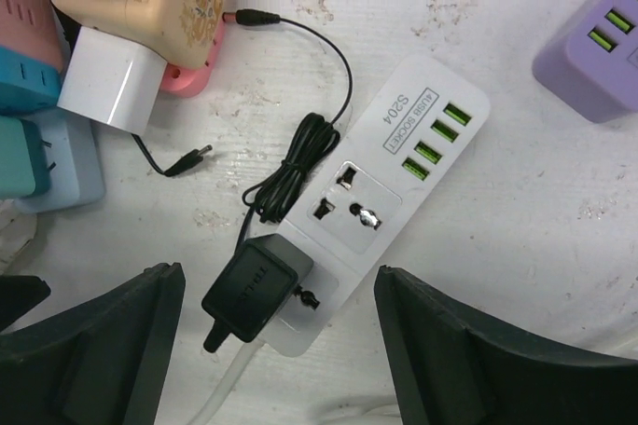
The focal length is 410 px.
**Question:** If rows were numbered upward starting from the bottom edge, which of the black plug near (253, 288) or the white power strip near (380, 178) would be in a lower-numbered row?
**Answer:** The black plug.

**Question:** Scanning the image like a line of English text, which would you come to first, the black plug near (253, 288) or the white power strip near (380, 178)?
**Answer:** The black plug.

**Question:** If a person described the white power strip near (380, 178) as being to the left of the black plug near (253, 288) here, did they get it right?
**Answer:** No.

